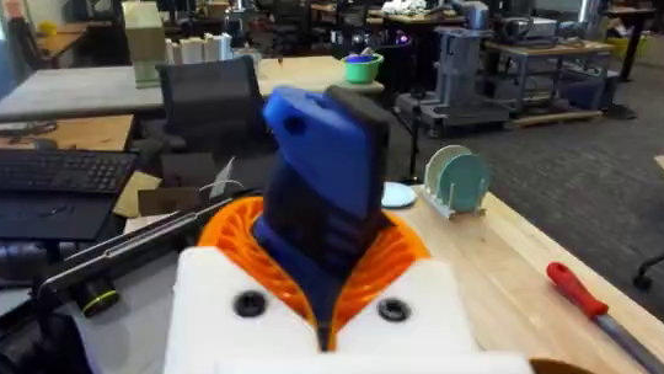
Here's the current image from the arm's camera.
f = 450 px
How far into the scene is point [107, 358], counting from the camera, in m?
0.25 m
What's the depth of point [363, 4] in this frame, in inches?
212 in
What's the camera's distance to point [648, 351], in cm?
58 cm
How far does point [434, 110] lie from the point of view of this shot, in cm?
434 cm
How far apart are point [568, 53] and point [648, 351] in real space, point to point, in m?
4.25 m
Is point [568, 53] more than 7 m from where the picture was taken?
no
